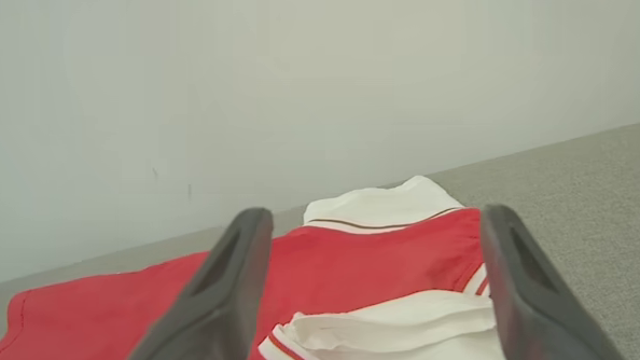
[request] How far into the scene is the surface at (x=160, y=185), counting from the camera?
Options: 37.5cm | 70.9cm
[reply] 70.9cm
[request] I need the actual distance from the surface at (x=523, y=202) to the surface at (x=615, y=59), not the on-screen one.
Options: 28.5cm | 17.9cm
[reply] 28.5cm
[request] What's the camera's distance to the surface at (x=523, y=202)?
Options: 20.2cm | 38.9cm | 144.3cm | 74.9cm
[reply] 38.9cm
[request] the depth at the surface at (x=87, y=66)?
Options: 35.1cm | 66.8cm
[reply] 66.8cm
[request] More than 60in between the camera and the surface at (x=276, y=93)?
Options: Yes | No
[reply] No
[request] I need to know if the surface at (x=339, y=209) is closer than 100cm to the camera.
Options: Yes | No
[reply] Yes
